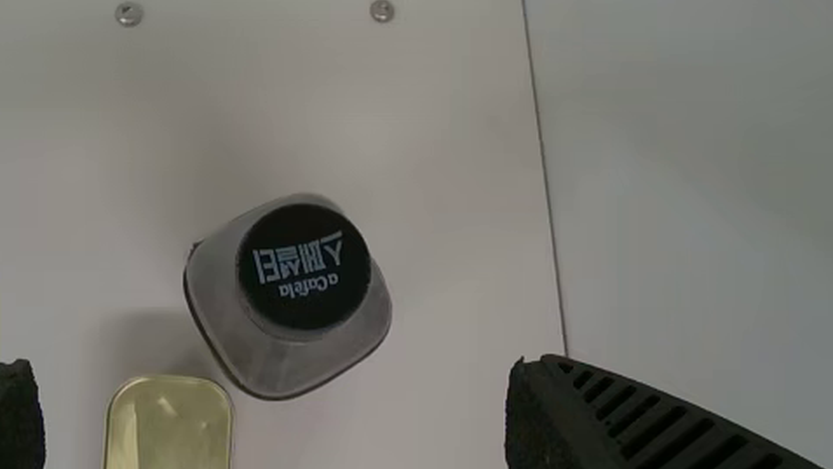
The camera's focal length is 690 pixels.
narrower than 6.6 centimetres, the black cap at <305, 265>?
Yes
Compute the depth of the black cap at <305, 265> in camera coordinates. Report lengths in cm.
19.7 centimetres
